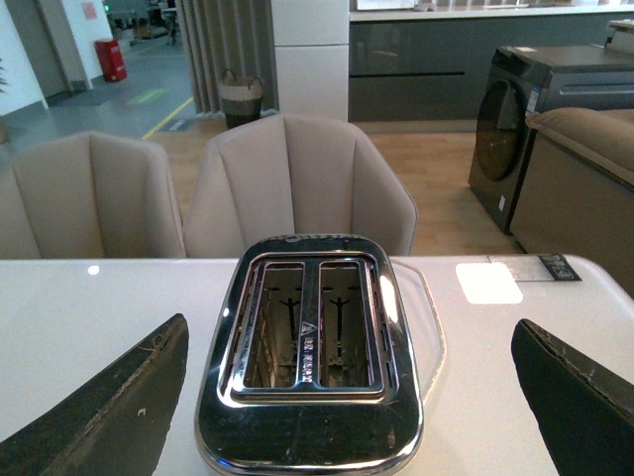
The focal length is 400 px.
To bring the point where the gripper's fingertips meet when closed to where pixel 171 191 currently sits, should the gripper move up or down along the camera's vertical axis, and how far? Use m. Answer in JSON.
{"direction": "up", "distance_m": 0.124}

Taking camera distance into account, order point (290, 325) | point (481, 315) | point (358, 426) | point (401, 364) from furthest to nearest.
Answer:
point (481, 315) > point (290, 325) > point (401, 364) > point (358, 426)

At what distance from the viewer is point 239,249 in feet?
2.80

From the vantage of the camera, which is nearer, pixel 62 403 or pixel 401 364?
pixel 62 403

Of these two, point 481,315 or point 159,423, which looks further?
point 481,315

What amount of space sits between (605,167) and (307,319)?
4.769ft

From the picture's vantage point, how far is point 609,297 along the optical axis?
62.0cm

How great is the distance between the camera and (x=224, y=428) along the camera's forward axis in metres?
0.24

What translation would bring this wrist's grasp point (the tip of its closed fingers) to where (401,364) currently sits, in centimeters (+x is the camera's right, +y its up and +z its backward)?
(5.2, -6.3, -17.6)

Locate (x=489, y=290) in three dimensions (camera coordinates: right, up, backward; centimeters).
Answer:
(28.0, -7.7, -63.7)

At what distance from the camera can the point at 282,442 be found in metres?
0.23

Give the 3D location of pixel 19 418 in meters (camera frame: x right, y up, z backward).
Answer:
(-0.355, -0.210, -0.466)

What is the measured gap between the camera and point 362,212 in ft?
2.99

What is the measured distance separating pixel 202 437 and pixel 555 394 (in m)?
0.21

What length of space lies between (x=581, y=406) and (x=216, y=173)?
0.80 m

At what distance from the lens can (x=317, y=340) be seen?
0.30m

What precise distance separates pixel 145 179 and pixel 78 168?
6.49 inches

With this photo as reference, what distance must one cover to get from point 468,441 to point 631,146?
4.262 feet

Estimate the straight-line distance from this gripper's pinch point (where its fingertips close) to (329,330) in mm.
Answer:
340

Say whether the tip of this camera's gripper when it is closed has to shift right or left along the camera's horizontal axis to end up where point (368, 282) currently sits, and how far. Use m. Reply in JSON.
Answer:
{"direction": "right", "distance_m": 0.038}

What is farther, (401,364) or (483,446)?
(483,446)

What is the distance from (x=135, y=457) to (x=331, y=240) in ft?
1.11

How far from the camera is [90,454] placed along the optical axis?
0.209ft

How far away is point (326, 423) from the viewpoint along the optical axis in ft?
0.79

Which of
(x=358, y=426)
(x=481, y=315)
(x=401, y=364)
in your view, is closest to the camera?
(x=358, y=426)

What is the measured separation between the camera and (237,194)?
84.7 centimetres

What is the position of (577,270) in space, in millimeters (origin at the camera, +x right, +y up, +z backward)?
(448, -48, -673)
